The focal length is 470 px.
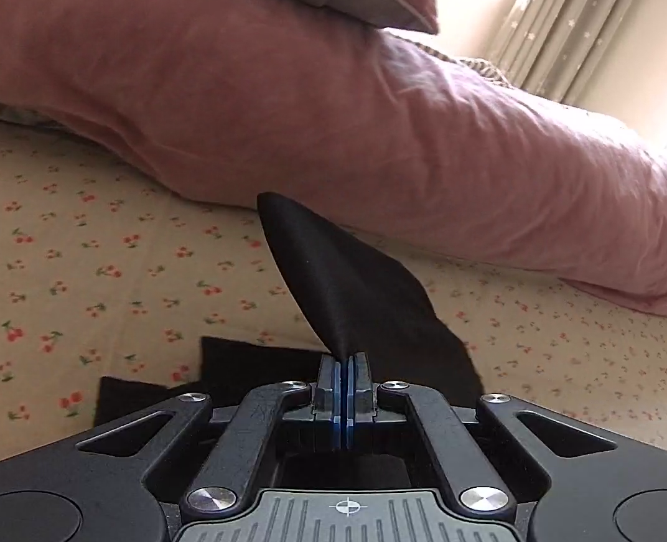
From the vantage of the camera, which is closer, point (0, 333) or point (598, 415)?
point (0, 333)

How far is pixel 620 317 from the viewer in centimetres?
59.5

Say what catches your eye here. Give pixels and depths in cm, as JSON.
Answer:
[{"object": "bed", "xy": [13, 256], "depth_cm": 28.4}]

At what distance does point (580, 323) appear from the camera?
53.3 centimetres

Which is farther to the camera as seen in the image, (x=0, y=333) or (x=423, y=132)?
(x=423, y=132)

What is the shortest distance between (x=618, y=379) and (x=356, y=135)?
0.41 metres

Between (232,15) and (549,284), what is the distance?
19.36 inches

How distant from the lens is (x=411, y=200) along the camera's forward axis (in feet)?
1.41

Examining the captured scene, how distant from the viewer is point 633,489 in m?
0.06

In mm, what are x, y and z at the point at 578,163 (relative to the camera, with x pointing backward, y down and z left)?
(-483, -123, -284)

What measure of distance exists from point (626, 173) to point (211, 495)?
2.185ft

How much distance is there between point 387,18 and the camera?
43.2 cm

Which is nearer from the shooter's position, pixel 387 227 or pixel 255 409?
pixel 255 409

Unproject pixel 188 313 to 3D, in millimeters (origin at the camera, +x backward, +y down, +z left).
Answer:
(-320, 30, 103)

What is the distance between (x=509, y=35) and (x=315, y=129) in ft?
6.85

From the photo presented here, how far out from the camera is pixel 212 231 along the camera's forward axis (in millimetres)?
393

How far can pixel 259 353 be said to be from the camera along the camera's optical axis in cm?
31.3

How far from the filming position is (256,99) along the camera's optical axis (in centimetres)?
36.0
